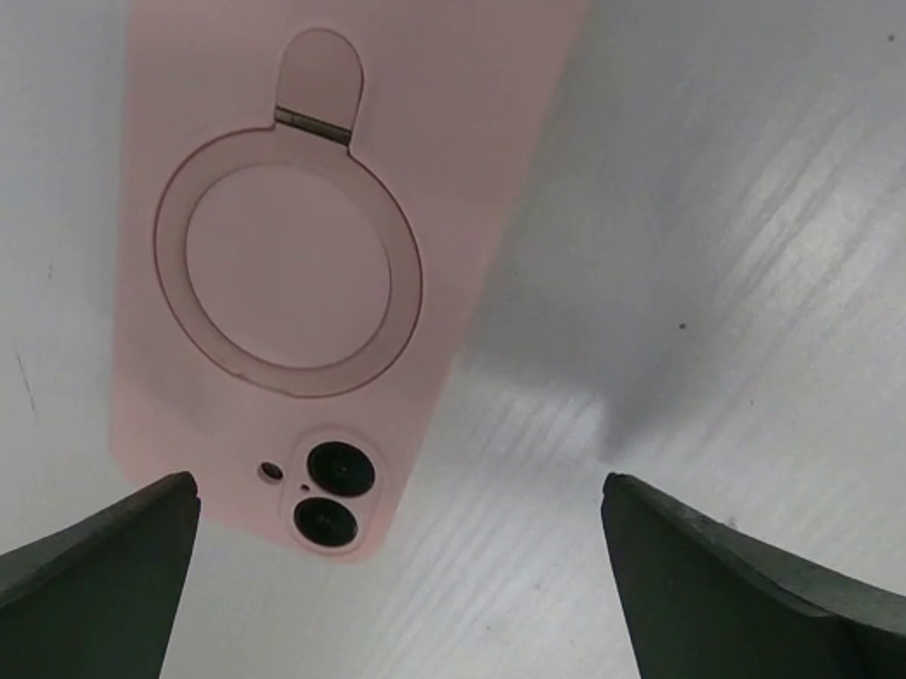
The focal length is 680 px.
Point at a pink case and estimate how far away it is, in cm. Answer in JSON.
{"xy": [330, 137], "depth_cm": 12.9}
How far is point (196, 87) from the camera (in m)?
0.130
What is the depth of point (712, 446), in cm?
15.0
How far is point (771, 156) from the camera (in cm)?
11.9
